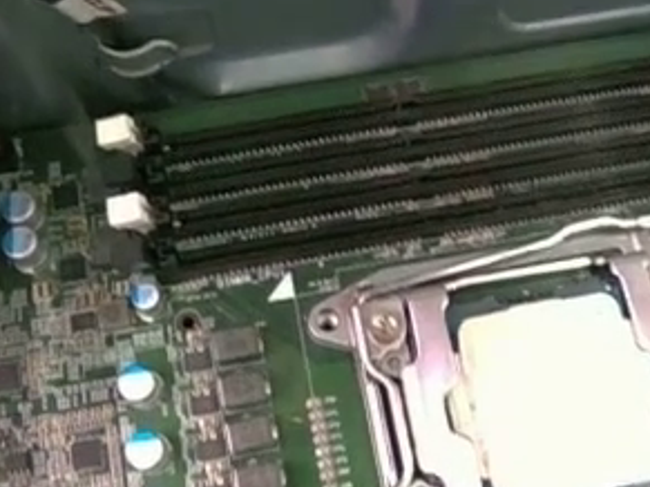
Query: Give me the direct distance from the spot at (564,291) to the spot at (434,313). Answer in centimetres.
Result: 3.2 cm
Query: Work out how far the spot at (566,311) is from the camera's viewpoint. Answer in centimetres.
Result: 20.1 cm
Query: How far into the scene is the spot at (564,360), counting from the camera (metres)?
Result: 0.198 m
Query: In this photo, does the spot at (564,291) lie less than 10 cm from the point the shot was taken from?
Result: no
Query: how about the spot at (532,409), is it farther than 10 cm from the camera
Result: yes
